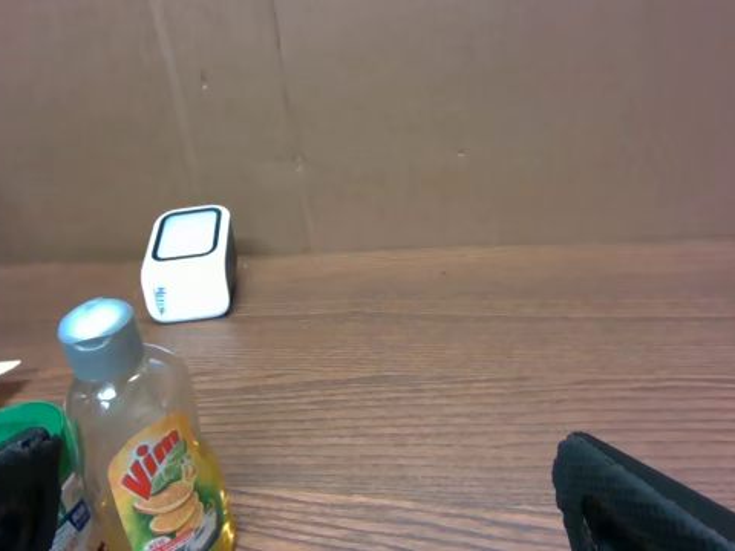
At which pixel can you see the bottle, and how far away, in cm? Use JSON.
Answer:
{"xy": [147, 446], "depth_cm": 21.6}

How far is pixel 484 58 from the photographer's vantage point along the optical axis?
531mm

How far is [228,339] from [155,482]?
262 mm

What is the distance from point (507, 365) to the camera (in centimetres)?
41.4

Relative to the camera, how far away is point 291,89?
56.4 centimetres

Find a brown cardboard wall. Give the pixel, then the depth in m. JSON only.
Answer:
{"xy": [446, 123], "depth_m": 0.565}

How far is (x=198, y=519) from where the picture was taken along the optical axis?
0.808 feet

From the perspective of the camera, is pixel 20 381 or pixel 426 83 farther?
pixel 426 83

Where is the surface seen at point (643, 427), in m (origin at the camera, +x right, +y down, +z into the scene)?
(0.181, 0.101, 0.345)

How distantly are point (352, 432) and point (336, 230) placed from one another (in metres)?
0.331

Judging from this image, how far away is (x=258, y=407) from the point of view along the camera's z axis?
1.264ft

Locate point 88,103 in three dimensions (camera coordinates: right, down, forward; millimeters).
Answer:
(-357, -220, 598)

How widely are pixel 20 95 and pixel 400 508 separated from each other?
67.9 centimetres

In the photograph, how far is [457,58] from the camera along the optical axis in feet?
1.750

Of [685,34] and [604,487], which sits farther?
[685,34]

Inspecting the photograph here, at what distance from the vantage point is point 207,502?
0.828 feet

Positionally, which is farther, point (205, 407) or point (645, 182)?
point (645, 182)

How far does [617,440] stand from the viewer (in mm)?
337

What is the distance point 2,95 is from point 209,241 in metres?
0.381
